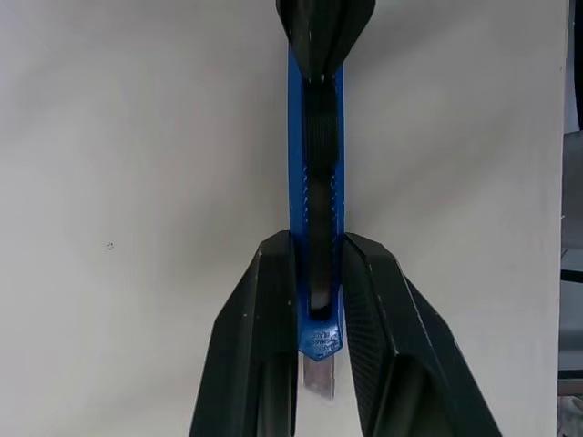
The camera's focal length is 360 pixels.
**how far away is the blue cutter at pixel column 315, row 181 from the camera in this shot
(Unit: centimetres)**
That's 9.0 centimetres.

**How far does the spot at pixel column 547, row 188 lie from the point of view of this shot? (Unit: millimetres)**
Around 95 millimetres.

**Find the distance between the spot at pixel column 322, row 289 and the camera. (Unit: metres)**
Roughly 0.097 metres.

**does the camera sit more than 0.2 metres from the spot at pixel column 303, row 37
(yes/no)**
No

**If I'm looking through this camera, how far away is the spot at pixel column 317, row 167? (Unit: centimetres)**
Somewhere near 8.9 centimetres.

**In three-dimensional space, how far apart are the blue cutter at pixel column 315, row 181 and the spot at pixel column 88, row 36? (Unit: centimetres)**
approx 7.4 centimetres

